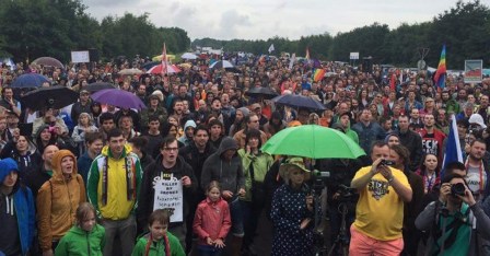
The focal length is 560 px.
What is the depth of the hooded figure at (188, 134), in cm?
812.5
